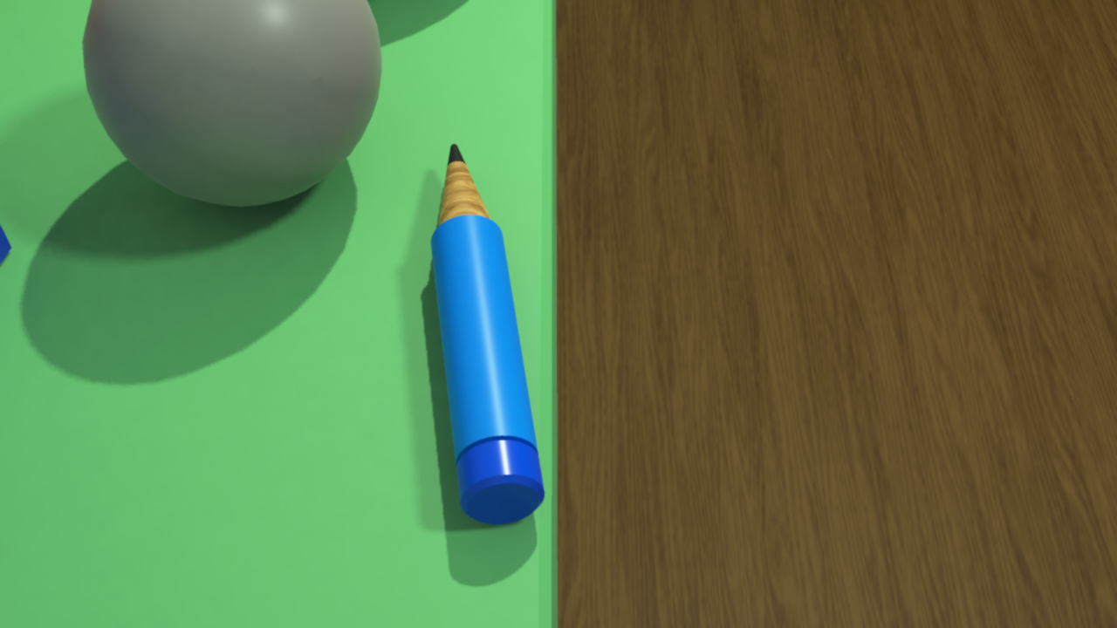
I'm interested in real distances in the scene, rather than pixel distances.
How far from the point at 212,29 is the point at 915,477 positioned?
0.812m

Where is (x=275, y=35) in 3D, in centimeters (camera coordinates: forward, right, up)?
(24.5, -5.0, 5.0)

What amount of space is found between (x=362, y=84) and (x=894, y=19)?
1134 millimetres

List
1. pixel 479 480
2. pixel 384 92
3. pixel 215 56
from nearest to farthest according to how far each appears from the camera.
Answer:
pixel 479 480, pixel 215 56, pixel 384 92

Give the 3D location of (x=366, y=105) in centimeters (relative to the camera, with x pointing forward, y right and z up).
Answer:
(26.5, -3.7, 4.0)

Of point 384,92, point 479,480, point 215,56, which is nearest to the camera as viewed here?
point 479,480

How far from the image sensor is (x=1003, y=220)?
3.718ft

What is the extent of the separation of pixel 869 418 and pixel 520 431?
32.10 inches

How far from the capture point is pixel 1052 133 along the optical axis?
119.9 cm

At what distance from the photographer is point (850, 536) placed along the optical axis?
943 millimetres

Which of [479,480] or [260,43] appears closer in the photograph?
[479,480]

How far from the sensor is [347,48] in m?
0.255

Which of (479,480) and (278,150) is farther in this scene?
(278,150)

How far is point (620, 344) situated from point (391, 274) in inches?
31.36

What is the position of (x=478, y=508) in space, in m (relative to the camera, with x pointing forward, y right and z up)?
(0.226, -0.013, -0.032)

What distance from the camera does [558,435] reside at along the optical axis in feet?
3.306

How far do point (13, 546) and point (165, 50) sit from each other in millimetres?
89

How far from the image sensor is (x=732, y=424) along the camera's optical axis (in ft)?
3.309

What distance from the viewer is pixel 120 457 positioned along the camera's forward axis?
0.243 meters

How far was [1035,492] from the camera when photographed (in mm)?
961

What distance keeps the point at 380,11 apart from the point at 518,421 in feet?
0.445

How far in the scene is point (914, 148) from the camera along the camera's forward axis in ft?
3.915

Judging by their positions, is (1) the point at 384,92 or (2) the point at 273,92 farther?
(1) the point at 384,92
